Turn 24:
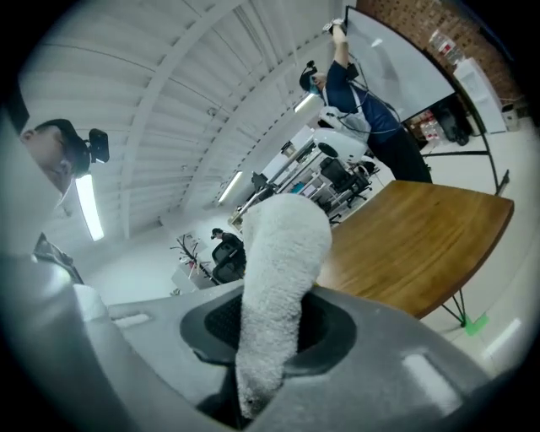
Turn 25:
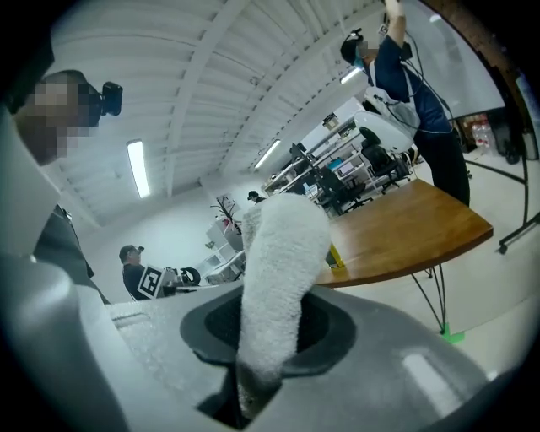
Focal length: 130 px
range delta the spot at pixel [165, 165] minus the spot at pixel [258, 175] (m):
-2.6
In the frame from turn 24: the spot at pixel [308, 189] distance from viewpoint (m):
3.1
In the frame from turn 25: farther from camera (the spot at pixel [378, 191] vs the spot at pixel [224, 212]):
spot at pixel [378, 191]
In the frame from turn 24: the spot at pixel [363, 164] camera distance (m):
2.8
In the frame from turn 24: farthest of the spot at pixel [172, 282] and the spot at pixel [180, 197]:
spot at pixel [180, 197]
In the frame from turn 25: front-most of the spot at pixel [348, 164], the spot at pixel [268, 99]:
spot at pixel [268, 99]
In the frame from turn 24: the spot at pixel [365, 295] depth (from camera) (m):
0.2
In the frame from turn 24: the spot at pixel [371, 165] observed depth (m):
2.7
